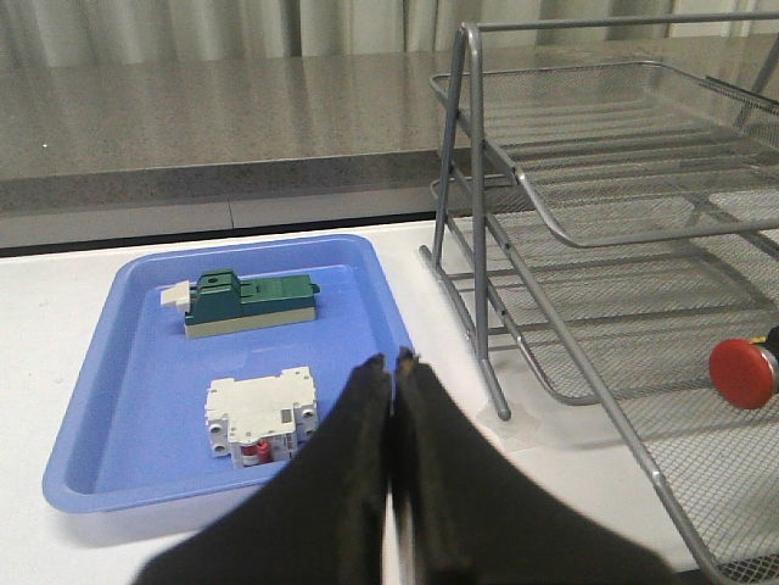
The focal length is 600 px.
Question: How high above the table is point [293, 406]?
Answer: Point [293, 406] is 3.8 cm above the table.

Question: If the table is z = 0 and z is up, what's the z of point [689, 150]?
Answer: Relative to the table, the height of point [689, 150] is 15.7 cm.

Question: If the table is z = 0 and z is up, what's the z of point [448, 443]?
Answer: Measured up from the table, point [448, 443] is at 27.2 cm.

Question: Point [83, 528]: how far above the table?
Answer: Measured up from the table, point [83, 528] is at 0.0 cm.

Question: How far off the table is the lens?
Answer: The lens's height over the table is 33.7 cm.

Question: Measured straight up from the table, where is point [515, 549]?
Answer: Measured up from the table, point [515, 549] is at 28.1 cm.

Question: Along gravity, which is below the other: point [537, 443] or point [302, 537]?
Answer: The one that's lower is point [537, 443].

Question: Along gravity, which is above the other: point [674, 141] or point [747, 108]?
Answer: The one that's higher is point [747, 108].

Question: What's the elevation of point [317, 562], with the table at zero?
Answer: Relative to the table, the height of point [317, 562] is 28.2 cm.

